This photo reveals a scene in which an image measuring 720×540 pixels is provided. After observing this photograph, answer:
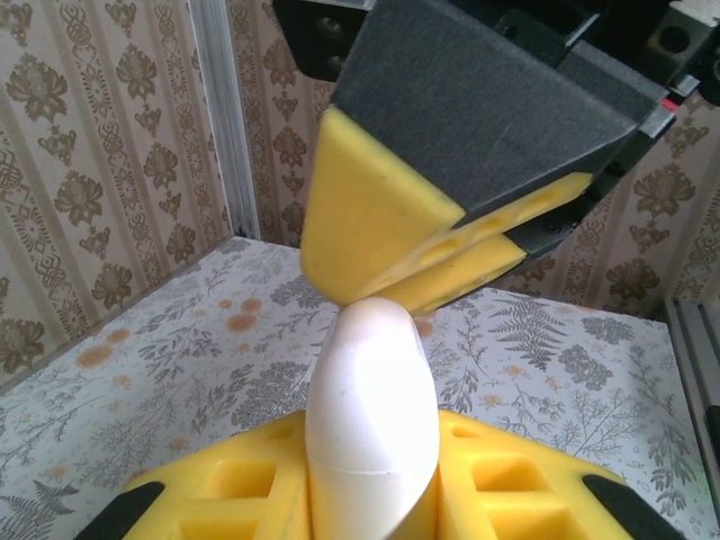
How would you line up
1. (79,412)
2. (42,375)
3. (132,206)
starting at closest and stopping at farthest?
(79,412), (42,375), (132,206)

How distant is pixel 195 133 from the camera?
732mm

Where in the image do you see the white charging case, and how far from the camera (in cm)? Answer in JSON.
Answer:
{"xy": [370, 384], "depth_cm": 6.4}

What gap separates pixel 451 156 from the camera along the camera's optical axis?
7.9cm

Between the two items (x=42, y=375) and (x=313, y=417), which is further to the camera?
(x=42, y=375)

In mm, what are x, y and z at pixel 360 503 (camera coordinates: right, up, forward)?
(0, -32, 60)

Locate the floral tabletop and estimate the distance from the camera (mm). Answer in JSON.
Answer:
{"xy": [170, 372], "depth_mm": 517}

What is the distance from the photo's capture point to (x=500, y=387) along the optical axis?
48.9 centimetres

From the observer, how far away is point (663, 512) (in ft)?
1.200

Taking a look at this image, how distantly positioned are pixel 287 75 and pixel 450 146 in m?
0.696

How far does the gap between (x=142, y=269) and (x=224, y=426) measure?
0.355m

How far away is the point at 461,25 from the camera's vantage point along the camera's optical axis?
84 millimetres

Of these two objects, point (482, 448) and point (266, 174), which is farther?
point (266, 174)

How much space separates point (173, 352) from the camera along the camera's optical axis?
548 mm

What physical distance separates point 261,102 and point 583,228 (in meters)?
0.550

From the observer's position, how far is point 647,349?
53.8cm

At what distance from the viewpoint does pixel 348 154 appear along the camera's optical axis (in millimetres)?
83

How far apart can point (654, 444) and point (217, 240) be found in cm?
73.6

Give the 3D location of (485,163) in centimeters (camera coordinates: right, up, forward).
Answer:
(2.2, 1.9, 7.8)
